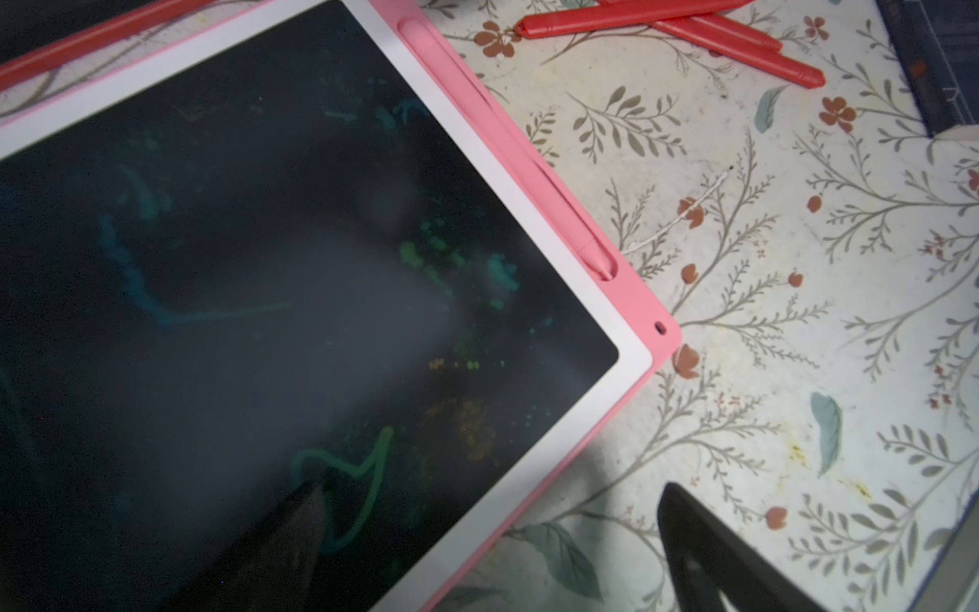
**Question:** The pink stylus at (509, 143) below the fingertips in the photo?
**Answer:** No.

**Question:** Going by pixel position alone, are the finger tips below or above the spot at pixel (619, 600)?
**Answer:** Above.

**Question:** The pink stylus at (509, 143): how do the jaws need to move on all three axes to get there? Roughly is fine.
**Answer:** 0.01 metres to the right / 0.08 metres up / 0.08 metres forward.

